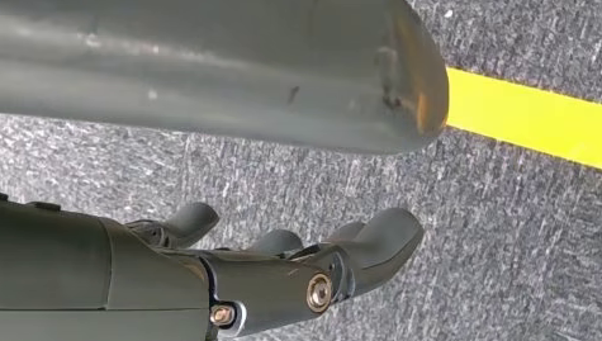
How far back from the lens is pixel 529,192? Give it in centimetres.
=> It's 64.6 cm away.
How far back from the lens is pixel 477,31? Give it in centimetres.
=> It's 64.9 cm away.
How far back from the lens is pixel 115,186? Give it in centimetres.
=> It's 93.0 cm away.
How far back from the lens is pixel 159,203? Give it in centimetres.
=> It's 89.2 cm away.
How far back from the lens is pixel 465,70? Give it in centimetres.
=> It's 66.0 cm away.
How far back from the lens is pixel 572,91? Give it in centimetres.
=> It's 61.5 cm away.
